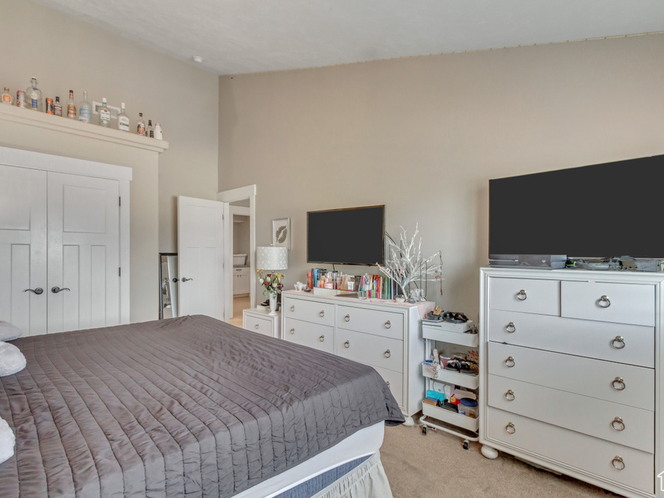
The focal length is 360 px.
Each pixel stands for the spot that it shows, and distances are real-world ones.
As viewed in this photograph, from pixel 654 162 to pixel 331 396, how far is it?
197 cm

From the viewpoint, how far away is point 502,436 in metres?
2.24

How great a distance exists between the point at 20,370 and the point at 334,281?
242 cm

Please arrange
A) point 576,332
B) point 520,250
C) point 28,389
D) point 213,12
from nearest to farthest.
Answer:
point 28,389 → point 576,332 → point 520,250 → point 213,12

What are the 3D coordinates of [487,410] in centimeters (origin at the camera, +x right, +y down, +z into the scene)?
(97, 101, 230)

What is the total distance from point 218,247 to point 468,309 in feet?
10.5

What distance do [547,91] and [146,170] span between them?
3.71 meters

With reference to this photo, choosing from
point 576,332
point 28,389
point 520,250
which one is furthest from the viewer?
point 520,250

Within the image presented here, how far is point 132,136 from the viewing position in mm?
3626

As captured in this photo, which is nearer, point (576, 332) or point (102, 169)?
point (576, 332)

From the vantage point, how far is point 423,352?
280 cm

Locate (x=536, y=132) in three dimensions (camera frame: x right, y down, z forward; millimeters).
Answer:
(1419, -814, 2586)

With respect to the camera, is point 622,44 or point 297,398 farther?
point 622,44

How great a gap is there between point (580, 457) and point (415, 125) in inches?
100

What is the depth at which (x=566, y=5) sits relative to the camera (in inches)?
82.4

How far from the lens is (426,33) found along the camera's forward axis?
8.82 feet

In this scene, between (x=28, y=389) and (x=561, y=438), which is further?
(x=561, y=438)

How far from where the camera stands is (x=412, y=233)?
3155 mm

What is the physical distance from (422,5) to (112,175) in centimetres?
307

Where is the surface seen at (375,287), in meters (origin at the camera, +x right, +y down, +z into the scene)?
(0.37, 0.33, 3.11)

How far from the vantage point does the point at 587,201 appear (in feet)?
6.91

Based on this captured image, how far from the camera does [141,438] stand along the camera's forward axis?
1.02m

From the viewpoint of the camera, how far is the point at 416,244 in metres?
3.13
